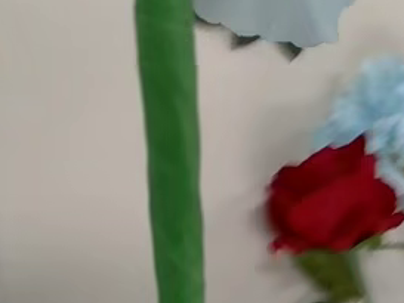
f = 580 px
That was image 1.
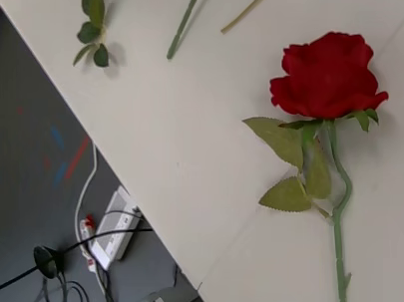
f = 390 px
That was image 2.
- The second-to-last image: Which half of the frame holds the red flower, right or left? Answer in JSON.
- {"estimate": "right"}
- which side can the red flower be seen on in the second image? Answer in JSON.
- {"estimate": "right"}
